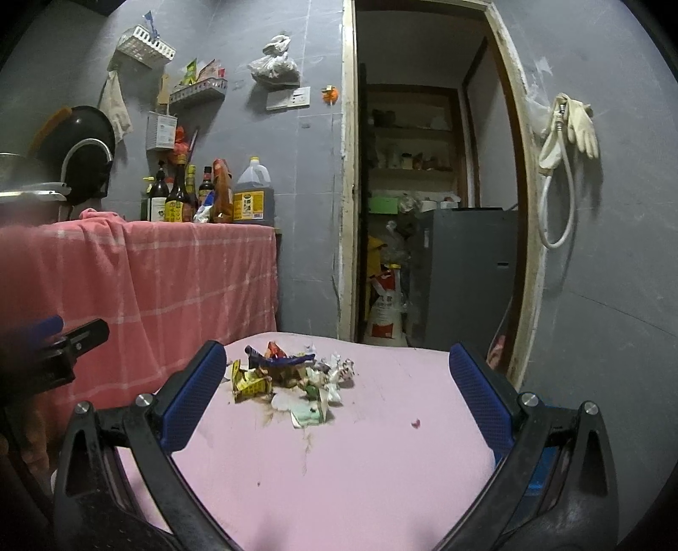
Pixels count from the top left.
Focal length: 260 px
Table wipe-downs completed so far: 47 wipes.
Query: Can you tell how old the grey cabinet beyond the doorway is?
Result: No, I can't tell its age from a photo.
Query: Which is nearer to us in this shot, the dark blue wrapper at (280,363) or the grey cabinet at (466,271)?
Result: dark blue wrapper
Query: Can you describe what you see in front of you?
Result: I see a pile of crumpled wrappers and scraps on a pink surface, with bottles on a cloth-covered counter to the left and an open doorway behind.
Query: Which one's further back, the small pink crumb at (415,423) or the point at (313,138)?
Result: point at (313,138)
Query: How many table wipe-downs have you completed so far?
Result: I have completed 47 wipes so far.
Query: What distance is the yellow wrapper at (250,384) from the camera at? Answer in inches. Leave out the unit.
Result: 11.8
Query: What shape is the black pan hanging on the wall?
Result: Round.
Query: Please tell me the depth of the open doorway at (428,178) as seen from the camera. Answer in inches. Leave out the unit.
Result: 75.8
